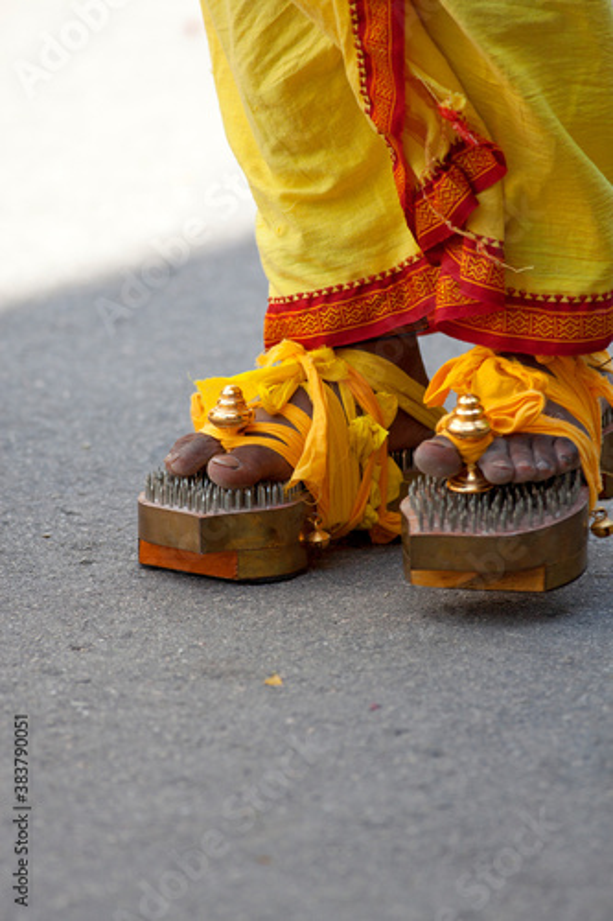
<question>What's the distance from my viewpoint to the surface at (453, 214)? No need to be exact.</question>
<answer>124 cm.</answer>
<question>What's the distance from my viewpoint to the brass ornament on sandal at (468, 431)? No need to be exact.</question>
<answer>121 cm.</answer>
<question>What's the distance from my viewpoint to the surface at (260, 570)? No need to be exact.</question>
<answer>129 cm.</answer>
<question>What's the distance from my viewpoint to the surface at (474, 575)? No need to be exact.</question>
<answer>121 cm.</answer>
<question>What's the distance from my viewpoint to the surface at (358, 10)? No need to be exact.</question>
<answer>121 cm.</answer>
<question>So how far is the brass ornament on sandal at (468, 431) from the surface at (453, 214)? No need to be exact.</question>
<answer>14 cm.</answer>
